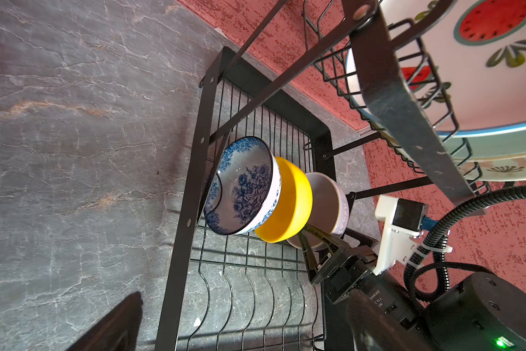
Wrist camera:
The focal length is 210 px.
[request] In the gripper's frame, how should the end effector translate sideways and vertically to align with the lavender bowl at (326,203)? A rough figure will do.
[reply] Go 12 centimetres to the right and 7 centimetres down.
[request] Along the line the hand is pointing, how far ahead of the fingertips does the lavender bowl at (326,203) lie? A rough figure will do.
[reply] Close to 20 centimetres.
